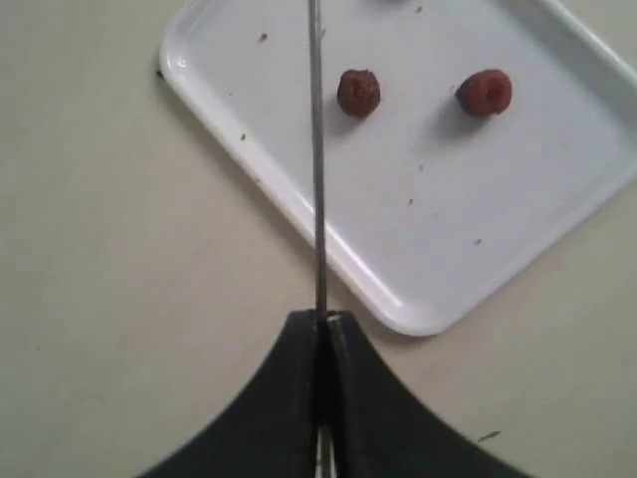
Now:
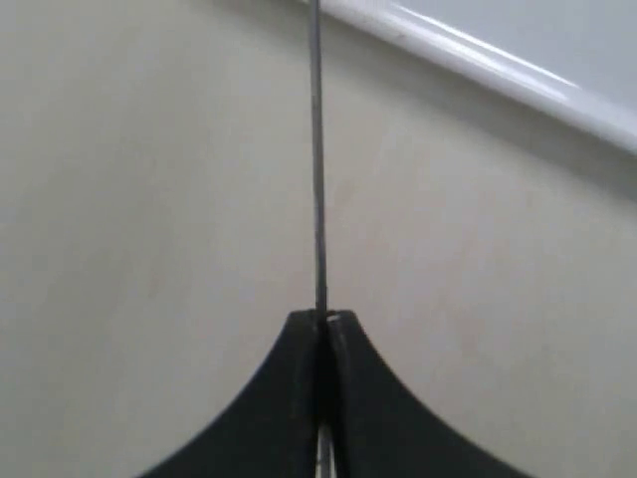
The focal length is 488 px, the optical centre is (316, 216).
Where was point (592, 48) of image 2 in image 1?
[371, 224]
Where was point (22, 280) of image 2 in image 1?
[19, 225]
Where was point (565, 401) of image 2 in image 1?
hidden
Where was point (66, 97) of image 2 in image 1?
[69, 127]
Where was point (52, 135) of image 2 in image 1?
[55, 148]
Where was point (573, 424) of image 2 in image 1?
hidden
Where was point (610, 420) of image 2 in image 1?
hidden
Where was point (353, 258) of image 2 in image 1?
[195, 290]
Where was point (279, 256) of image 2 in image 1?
[155, 271]
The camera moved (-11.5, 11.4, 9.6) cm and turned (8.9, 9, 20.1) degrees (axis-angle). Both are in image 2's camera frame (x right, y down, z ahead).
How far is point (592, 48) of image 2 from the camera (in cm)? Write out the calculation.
Match in image 1: (371, 224)
Lens distortion: small
Without the rotation = (371, 224) rotated by (-8.9, -9, -20.1) degrees = (308, 293)
Parallax in x = 308 − 592 = -284 px
Pixels from centre = 308 − 316 = -8 px
Depth = (focal length × move right − pixels from centre × move ahead) ÷ parallax = (488 × (-11.5) − (-8) × 9.6) ÷ (-284) = (-5612 − (-76.8)) ÷ (-284) = -5535.2 ÷ (-284) = 19.5 cm
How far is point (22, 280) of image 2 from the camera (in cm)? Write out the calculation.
Match in image 1: (19, 225)
Lens distortion: small
Without the rotation = (19, 225) rotated by (-8.9, -9, -20.1) degrees = (-70, 439)
Parallax in y = 439 − 280 = 159 px
Pixels from centre = 439 − 216 = 223 px
Depth = (focal length × move down − pixels from centre × move ahead) ÷ parallax = (488 × 11.4 − 223 × 9.6) ÷ 159 = (5563.2 − 2140.8) ÷ 159 = 3422.4 ÷ 159 = 21.5 cm
